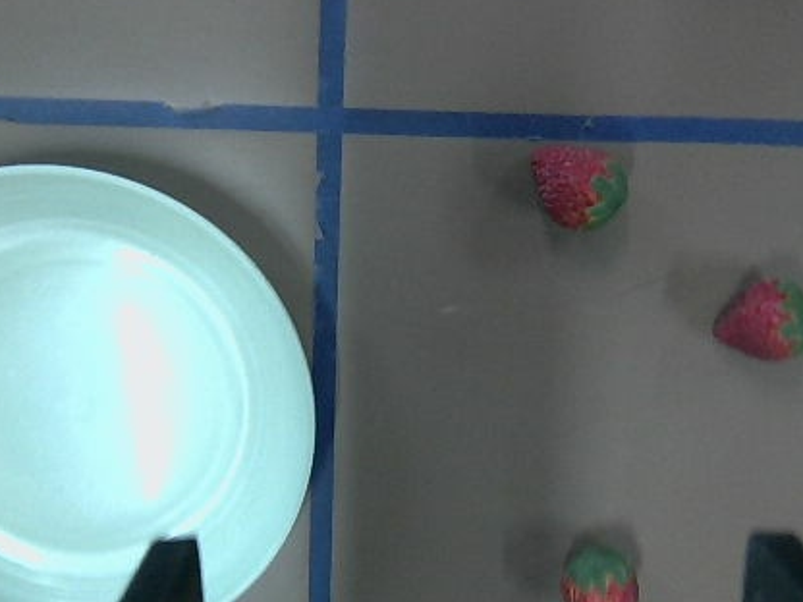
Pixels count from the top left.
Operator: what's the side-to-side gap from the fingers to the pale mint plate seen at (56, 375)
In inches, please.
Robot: Left: 6in.
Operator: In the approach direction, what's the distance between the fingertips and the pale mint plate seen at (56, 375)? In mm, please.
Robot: 204mm.
